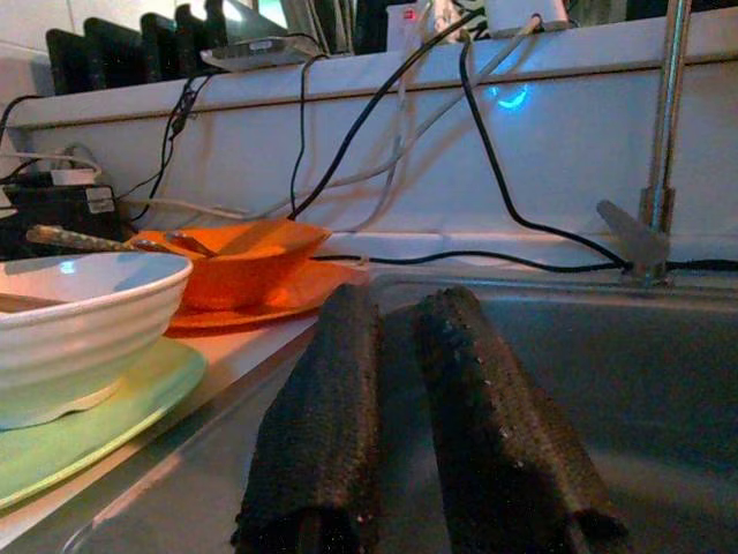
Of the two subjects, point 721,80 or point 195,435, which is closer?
point 195,435

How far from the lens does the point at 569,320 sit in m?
0.43

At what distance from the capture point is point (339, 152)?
1.600 ft

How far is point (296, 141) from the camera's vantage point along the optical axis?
58.8 cm

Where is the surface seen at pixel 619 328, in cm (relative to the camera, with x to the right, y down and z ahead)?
(22.9, 5.2, 42.1)

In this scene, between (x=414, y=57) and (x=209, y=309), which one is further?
(x=414, y=57)

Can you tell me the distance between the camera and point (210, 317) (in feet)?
1.28

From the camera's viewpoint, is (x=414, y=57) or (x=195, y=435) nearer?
(x=195, y=435)

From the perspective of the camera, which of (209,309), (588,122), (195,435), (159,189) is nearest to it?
(195,435)

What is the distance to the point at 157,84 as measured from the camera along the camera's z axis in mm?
633

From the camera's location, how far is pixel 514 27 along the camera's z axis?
444mm

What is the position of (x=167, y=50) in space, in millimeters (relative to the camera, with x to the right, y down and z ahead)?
(-311, -340, 708)

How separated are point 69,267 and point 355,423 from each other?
12.75 inches

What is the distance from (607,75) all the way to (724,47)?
92 millimetres

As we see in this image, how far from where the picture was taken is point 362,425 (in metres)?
0.06

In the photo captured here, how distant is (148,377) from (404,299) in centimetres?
24.4

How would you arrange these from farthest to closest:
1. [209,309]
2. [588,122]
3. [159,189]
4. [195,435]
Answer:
[159,189] → [588,122] → [209,309] → [195,435]

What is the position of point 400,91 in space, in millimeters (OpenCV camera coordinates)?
(34, -198, 511)

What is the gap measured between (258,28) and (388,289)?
0.49 metres

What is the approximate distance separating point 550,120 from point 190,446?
17.89 inches

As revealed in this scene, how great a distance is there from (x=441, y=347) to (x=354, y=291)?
22mm

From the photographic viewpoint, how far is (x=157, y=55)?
0.70m

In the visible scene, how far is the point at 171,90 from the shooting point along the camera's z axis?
0.63 m
